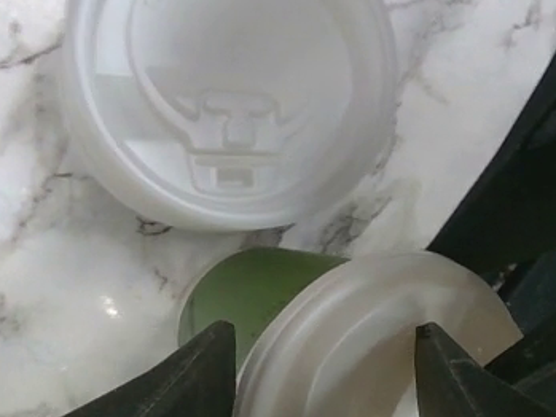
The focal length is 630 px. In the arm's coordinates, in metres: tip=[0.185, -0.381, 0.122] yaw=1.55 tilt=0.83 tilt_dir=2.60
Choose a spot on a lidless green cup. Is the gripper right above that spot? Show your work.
Lidless green cup: pixel (244, 292)
Going straight down, the gripper lands at: (323, 337)
Offset right in the image ≈ -0.001 m
Offset up in the image ≈ 0.000 m
Image right, in the arm's axes = (cos(yaw), sin(yaw)) = (cos(1.55), sin(1.55)) = (0.021, 1.000)
Image up, in the arm's axes = (-sin(yaw), cos(yaw)) = (-1.000, 0.021)
Move = offset right * image right + offset up * image up = -0.001 * (0.021, 1.000) + 0.000 * (-1.000, 0.021) = (0.000, -0.001) m
Goal = tip + move = (0.185, -0.381) + (0.000, -0.001) = (0.185, -0.382) m
Length of the move = sqrt(0.000^2 + (-0.001)^2) = 0.001 m
Lined up (within 0.02 m)? 0.001 < 0.02, so yes
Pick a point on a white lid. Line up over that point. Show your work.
White lid: pixel (230, 72)
Going straight down, the gripper lands at: (323, 337)
Offset right in the image ≈ -0.004 m
Offset up in the image ≈ 0.066 m
Image right, in the arm's axes = (cos(yaw), sin(yaw)) = (cos(1.55), sin(1.55)) = (0.021, 1.000)
Image up, in the arm's axes = (-sin(yaw), cos(yaw)) = (-1.000, 0.021)
Move = offset right * image right + offset up * image up = -0.004 * (0.021, 1.000) + 0.066 * (-1.000, 0.021) = (-0.066, -0.003) m
Goal = tip + move = (0.185, -0.381) + (-0.066, -0.003) = (0.119, -0.384) m
Length of the move = sqrt((-0.066)^2 + (-0.003)^2) = 0.066 m
Lined up before moving (within 0.02 m)? 0.066 >= 0.02, so no
